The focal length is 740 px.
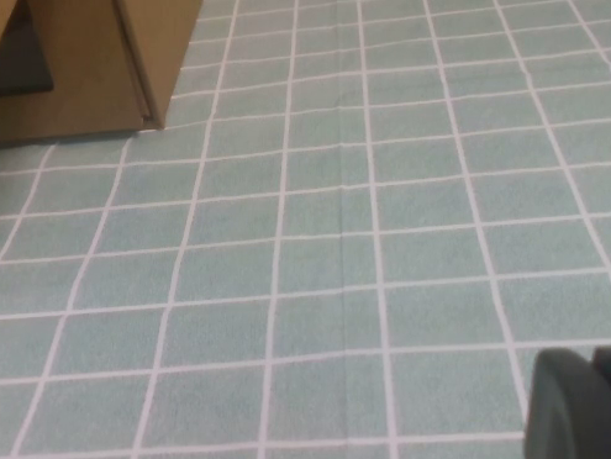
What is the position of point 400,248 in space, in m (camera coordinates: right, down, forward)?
(0.043, 0.009, 0.338)

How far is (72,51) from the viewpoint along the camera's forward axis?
1.350 ft

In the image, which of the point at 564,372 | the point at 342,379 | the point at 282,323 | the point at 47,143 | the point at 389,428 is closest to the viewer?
the point at 564,372

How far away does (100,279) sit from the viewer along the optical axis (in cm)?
34.9

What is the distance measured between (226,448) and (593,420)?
197 millimetres

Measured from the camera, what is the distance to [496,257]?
12.83 inches

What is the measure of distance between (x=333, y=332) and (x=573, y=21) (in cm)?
30.3

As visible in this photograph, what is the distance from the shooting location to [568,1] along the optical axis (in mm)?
516

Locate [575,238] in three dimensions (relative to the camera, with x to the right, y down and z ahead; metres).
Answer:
(0.118, 0.004, 0.329)

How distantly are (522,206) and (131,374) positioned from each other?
192 mm

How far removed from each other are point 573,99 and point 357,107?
4.69 inches

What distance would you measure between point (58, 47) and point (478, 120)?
9.12 inches

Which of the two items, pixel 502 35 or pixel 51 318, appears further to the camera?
pixel 502 35

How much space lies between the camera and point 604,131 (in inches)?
15.37

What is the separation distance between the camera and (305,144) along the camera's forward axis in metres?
0.417

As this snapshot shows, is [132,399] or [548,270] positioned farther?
[548,270]

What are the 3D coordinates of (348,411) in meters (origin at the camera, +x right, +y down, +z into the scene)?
(0.016, 0.067, 0.271)

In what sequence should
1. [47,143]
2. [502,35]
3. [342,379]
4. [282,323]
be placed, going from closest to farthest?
1. [342,379]
2. [282,323]
3. [47,143]
4. [502,35]

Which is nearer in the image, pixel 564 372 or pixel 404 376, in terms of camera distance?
pixel 564 372

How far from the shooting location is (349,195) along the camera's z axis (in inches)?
14.79

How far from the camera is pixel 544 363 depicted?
0.110 meters

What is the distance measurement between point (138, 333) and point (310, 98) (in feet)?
0.662

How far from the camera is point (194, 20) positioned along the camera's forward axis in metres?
0.558
